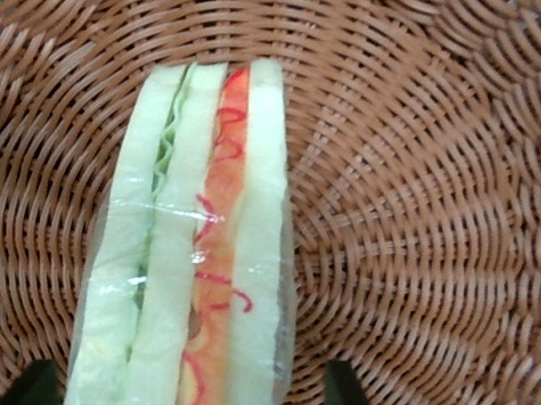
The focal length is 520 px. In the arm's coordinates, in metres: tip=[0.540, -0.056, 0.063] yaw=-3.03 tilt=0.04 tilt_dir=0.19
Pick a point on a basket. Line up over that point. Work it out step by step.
Basket: pixel (459, 31)
Spot straight below the gripper: (195, 375)
Gap right in the picture ≈ 0.091 m
Gap up in the picture ≈ 0.111 m
Picture right, in the arm's axes = (cos(yaw), sin(yaw)) = (cos(-3.03), sin(-3.03)) = (-0.994, -0.111)
Picture up, in the arm's axes = (-sin(yaw), cos(yaw)) = (0.111, -0.994)
Move = gap right × picture right + gap up × picture up = 0.091 × (-0.994, -0.111) + 0.111 × (0.111, -0.994) = (-0.078, -0.120) m
Target = tip + move = (0.540, -0.056) + (-0.078, -0.120) = (0.462, -0.176) m
Distance to move = √((-0.078)² + (-0.120)²) = 0.143 m
Lined up already (within 0.02 m)? 0.143 ≥ 0.02, so no
